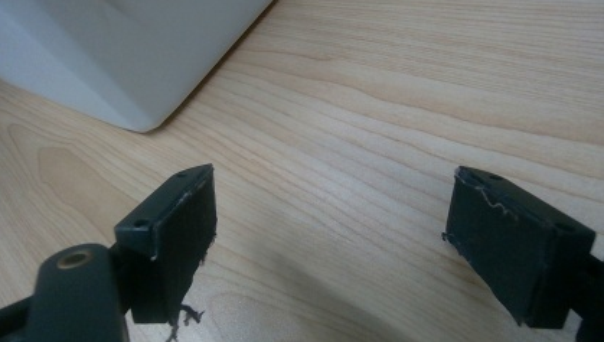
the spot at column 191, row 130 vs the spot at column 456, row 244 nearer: the spot at column 456, row 244
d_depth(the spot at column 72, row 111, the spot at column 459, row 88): 3 in
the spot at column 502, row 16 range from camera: 6 in
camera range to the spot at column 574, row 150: 4 in
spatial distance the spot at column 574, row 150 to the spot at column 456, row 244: 2 in
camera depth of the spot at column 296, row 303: 4 in
